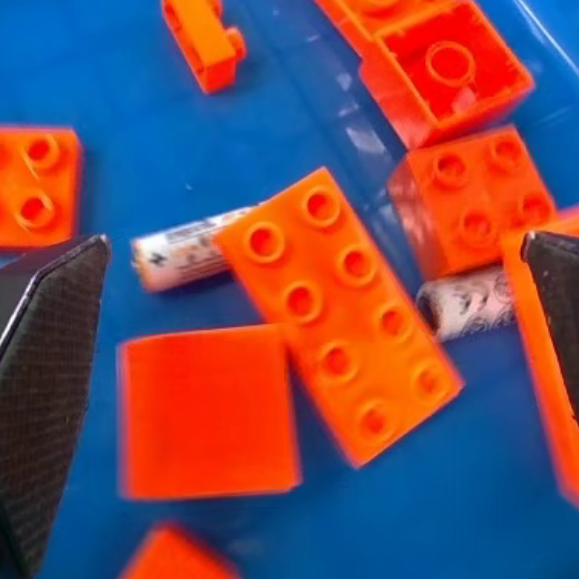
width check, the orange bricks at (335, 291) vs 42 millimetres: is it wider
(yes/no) no
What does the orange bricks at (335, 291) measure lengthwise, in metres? 0.057 metres
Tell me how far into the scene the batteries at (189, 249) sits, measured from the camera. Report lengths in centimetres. 13.8 centimetres
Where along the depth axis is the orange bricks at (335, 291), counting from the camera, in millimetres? 133 millimetres
